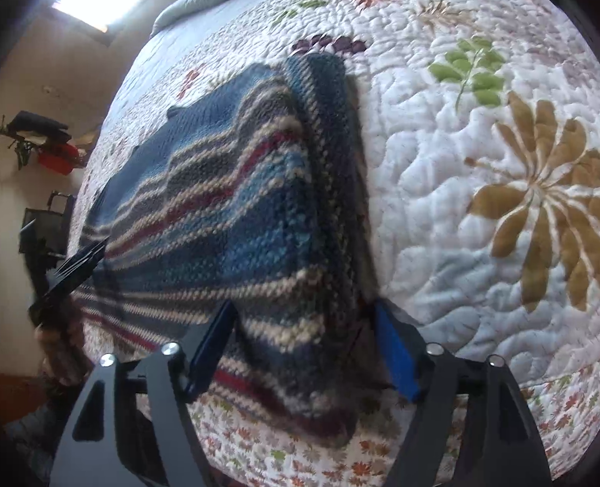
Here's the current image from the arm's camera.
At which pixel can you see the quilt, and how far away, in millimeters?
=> column 491, row 184, 78 millimeters
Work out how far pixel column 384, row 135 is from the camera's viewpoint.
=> 107 millimeters
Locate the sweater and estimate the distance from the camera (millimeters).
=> column 223, row 200, 120 millimeters
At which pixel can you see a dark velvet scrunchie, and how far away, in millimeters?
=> Not in frame
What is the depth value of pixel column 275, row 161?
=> 94 millimeters
